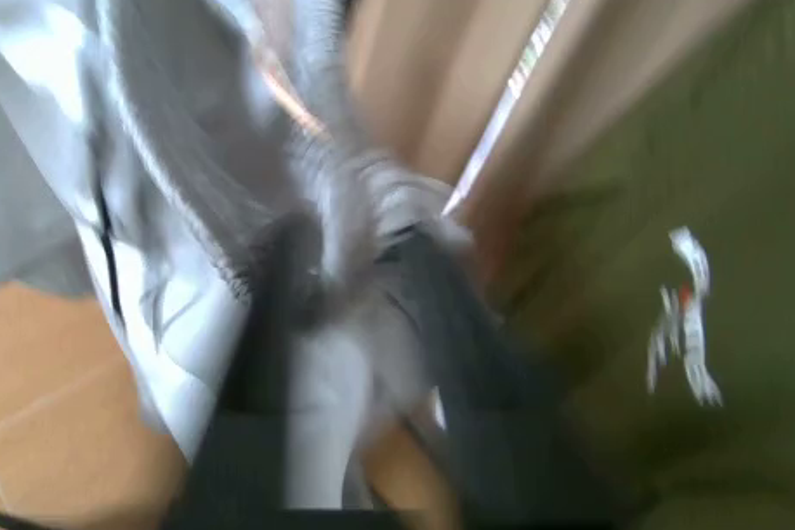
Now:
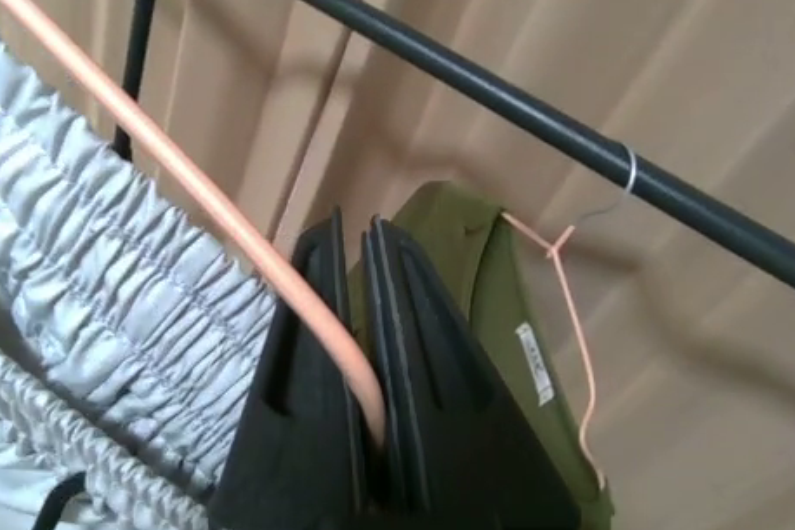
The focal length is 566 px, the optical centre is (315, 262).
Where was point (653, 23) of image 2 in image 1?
out of view
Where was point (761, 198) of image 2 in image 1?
out of view
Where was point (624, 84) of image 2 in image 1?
out of view
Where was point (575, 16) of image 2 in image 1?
out of view
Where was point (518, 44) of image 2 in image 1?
out of view
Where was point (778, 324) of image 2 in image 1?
out of view
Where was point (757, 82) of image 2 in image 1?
out of view
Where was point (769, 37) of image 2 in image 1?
out of view
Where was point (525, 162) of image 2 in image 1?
out of view
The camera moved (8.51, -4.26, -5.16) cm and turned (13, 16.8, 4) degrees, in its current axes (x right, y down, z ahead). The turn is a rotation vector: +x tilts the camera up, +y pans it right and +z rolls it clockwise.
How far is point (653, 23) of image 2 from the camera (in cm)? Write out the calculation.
In image 1: out of view, so can't triangulate
Estimated depth ~ 50.2 cm
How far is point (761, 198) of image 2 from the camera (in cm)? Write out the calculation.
In image 1: out of view, so can't triangulate
Estimated depth ~ 52.9 cm
